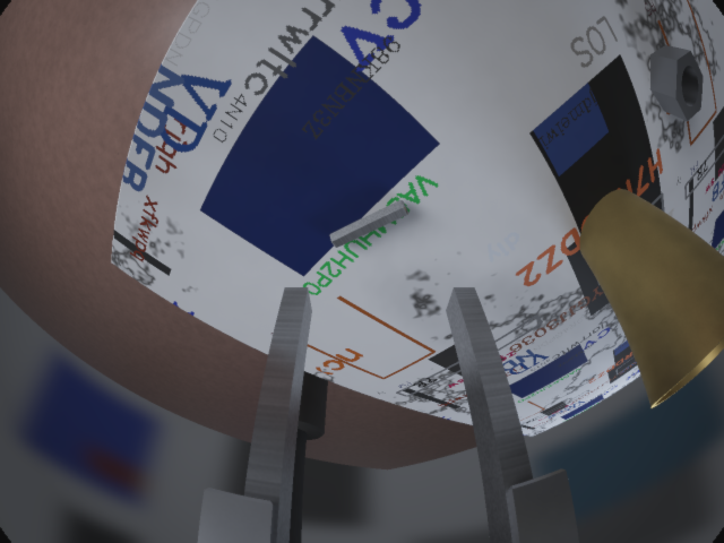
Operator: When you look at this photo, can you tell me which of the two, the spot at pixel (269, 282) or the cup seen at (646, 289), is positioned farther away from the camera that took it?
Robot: The spot at pixel (269, 282), by depth.
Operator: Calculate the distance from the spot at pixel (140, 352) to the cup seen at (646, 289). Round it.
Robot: My estimate is 2.88 m.
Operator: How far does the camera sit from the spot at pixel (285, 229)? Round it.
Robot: Its depth is about 0.14 m.
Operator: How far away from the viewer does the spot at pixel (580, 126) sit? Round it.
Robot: Maybe 0.09 m.
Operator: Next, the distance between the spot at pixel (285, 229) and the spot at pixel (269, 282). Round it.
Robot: Roughly 0.04 m in a straight line.
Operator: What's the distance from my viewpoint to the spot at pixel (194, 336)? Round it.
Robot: The depth is 1.62 m.
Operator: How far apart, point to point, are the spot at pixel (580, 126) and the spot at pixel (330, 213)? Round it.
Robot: Roughly 0.14 m.
